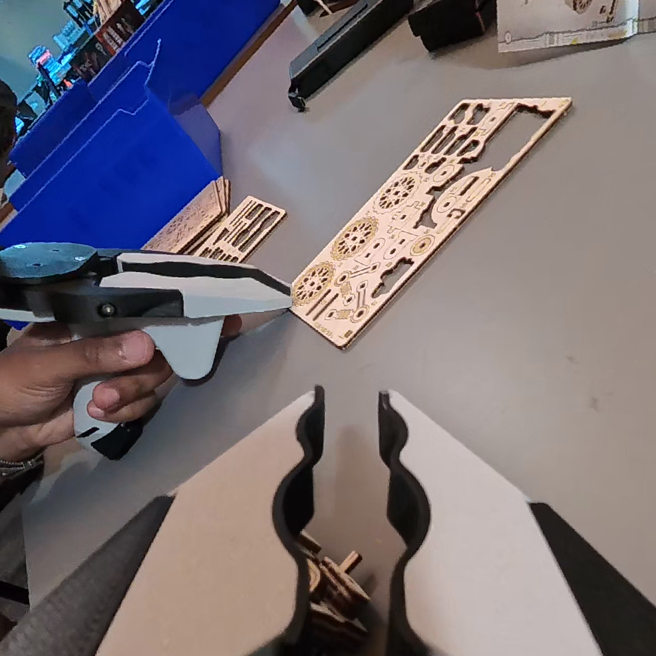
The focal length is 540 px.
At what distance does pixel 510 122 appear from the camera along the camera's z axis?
12.35 inches

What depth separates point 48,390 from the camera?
0.309 m

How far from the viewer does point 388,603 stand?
16.1 cm

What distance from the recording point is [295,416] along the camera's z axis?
11.8cm

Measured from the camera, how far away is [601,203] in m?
0.228

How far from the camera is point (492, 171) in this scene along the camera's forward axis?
29.2 cm

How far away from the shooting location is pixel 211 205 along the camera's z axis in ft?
1.750

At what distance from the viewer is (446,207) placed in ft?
0.968

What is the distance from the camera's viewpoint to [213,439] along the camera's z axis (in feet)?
0.960
